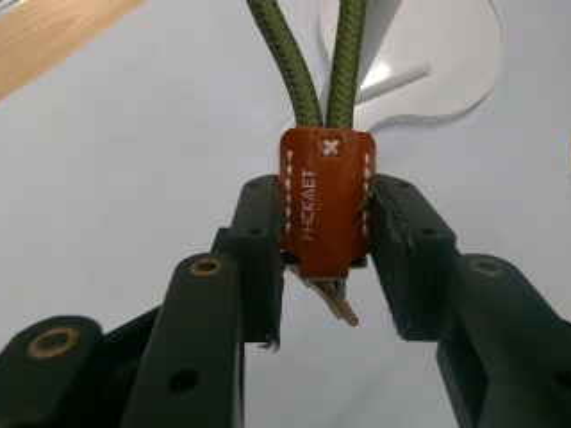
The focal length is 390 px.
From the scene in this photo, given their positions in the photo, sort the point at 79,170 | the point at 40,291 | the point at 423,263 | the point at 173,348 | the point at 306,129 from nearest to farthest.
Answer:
the point at 173,348
the point at 423,263
the point at 306,129
the point at 40,291
the point at 79,170

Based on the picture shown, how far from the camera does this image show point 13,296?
10.76 inches

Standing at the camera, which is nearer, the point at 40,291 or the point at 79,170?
the point at 40,291

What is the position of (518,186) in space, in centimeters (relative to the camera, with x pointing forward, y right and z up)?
(32.2, 20.0, 2.4)

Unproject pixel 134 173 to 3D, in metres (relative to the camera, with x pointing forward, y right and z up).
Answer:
(0.298, -0.114, 0.030)

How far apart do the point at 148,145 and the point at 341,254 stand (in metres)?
0.244

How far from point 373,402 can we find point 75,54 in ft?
1.160

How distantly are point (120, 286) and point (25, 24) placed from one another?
0.804ft

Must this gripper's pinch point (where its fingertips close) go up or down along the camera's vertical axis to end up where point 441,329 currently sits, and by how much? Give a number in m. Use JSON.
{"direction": "down", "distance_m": 0.029}

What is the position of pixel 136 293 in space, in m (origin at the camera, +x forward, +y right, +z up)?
(0.280, -0.106, -0.057)

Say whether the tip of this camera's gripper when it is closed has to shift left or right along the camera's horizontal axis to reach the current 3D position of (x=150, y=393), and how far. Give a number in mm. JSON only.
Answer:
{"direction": "left", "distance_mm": 27}

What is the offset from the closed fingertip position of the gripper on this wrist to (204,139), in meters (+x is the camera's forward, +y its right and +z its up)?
(0.201, -0.073, 0.054)

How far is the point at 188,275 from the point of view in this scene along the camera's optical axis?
0.243 feet

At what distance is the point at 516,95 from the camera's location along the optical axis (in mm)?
341

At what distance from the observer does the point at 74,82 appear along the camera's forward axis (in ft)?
1.017

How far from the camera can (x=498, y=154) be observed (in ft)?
1.072

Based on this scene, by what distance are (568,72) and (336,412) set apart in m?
0.367

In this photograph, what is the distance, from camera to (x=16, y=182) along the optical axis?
29.0 cm

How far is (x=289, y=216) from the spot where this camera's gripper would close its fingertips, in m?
0.011

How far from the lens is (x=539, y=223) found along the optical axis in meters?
0.317

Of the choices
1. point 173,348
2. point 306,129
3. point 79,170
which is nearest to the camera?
point 173,348

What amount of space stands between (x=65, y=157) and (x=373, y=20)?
0.818 ft

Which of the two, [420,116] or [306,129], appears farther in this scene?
[420,116]

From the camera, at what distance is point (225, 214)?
29.7 centimetres

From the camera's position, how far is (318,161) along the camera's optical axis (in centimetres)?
9.9

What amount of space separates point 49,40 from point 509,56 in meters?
0.409

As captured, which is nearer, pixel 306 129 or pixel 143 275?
pixel 306 129
